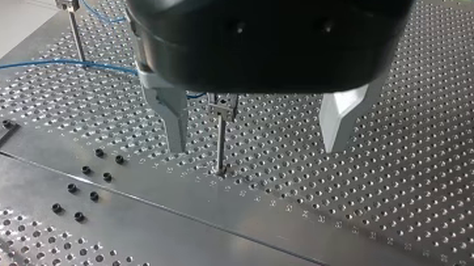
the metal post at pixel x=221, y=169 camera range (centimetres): 52.1
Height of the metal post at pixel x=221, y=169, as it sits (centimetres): 9.3
